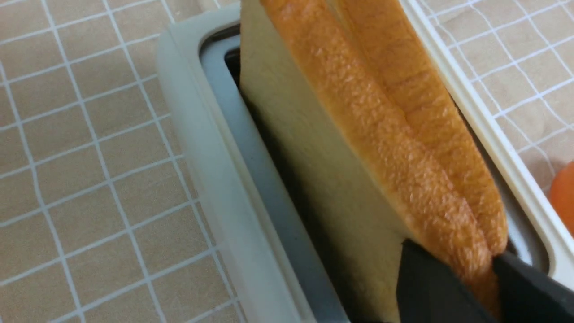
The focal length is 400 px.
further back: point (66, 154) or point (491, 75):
Point (491, 75).
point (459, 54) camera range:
40.3 cm.
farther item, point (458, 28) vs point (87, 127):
Point (458, 28).
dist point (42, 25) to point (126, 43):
7.4 cm.
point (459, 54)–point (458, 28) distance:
3.2 cm.
